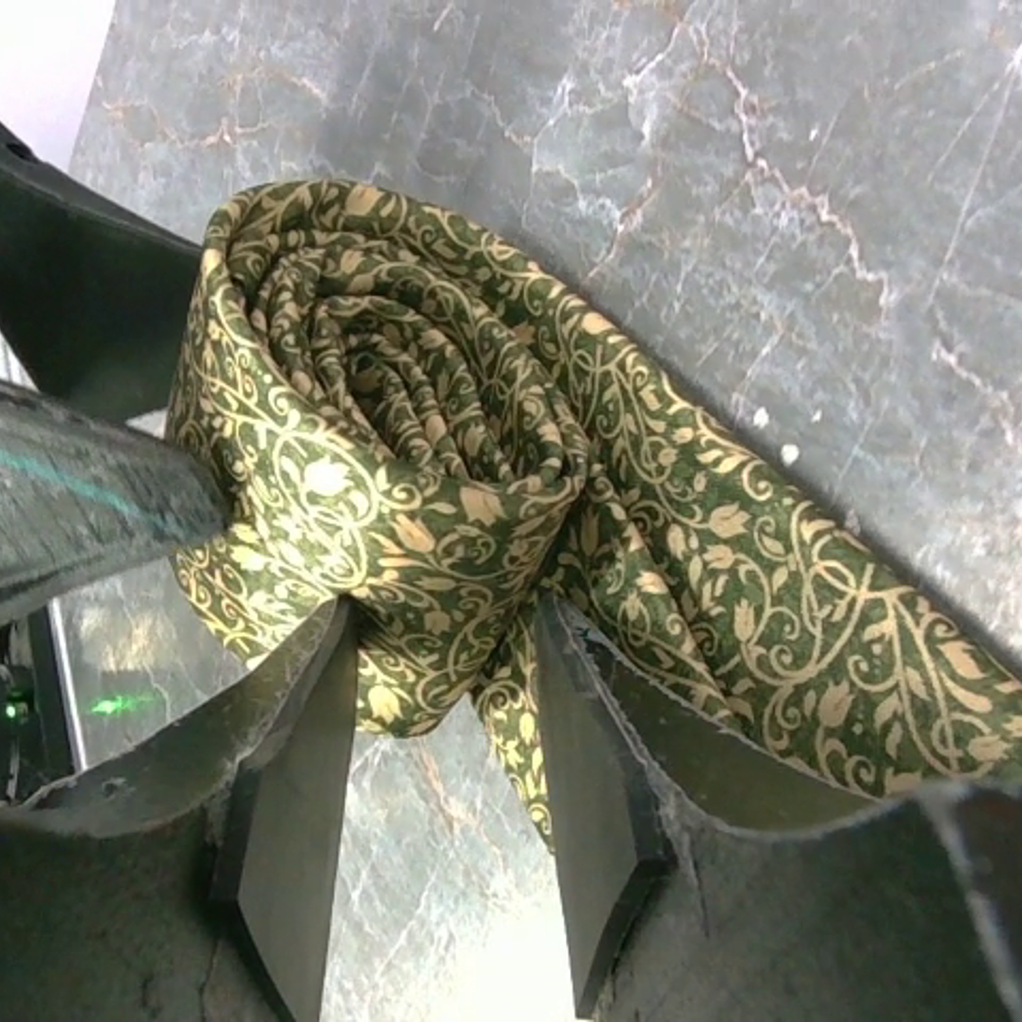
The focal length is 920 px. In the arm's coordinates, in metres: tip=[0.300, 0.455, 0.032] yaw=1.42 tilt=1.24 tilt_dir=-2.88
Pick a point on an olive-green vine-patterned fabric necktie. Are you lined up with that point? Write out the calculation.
Olive-green vine-patterned fabric necktie: at (456, 448)
Going straight down, the gripper lands at: (445, 617)
Error right in the image ≈ 0.005 m
Error up in the image ≈ 0.027 m
Image right, in the arm's axes = (cos(yaw), sin(yaw)) = (cos(1.42), sin(1.42)) = (0.150, 0.989)
Image up, in the arm's axes = (-sin(yaw), cos(yaw)) = (-0.989, 0.150)
Move = error right · image right + error up · image up = 0.005 · (0.150, 0.989) + 0.027 · (-0.989, 0.150) = (-0.026, 0.009) m
Goal = tip + move = (0.300, 0.455) + (-0.026, 0.009) = (0.274, 0.464) m
Distance to move = √((-0.026)² + 0.009²) = 0.028 m
Lined up (within 0.02 m)? 0.028 ≥ 0.02, so no
